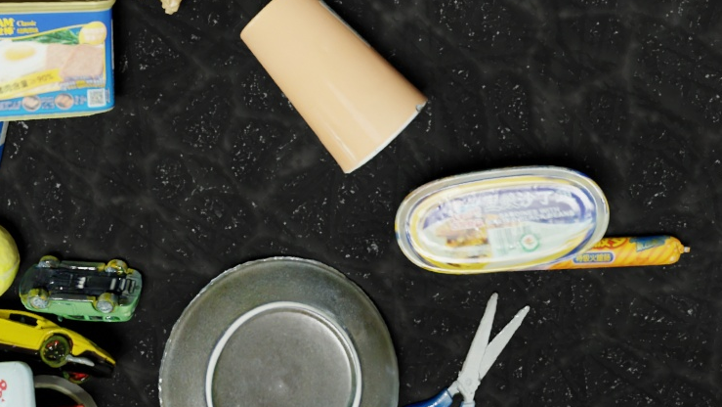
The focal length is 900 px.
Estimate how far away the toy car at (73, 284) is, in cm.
69.2
